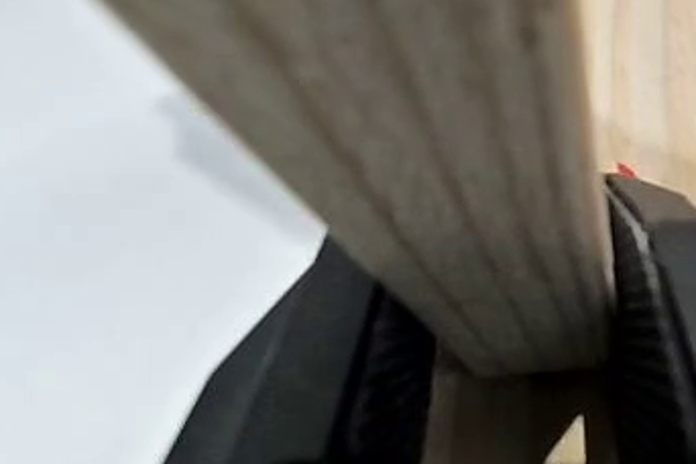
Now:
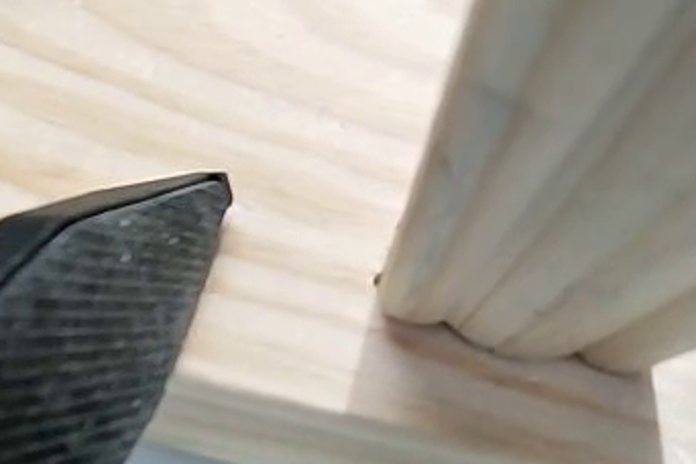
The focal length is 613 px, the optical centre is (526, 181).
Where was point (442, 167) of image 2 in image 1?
moved
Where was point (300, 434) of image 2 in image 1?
out of view
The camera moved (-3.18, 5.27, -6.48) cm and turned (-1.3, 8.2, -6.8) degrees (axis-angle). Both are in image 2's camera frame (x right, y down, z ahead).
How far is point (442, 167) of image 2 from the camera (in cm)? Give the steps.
In image 1: it moved, so can't triangulate
Estimated depth ~ 7.3 cm
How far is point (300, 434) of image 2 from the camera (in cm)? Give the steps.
In image 1: out of view, so can't triangulate
Estimated depth ~ 8.3 cm
